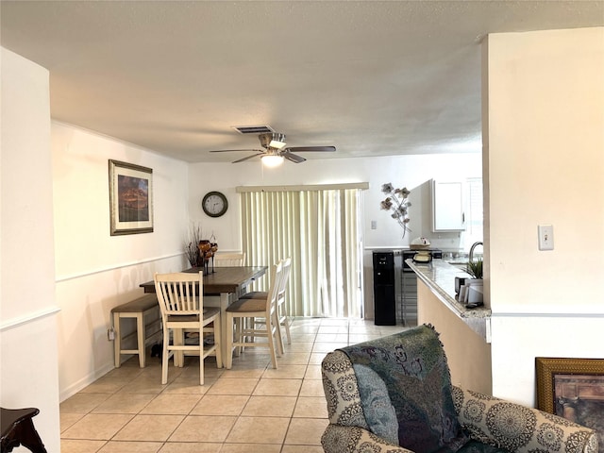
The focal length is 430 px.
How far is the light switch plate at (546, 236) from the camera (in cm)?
202.0
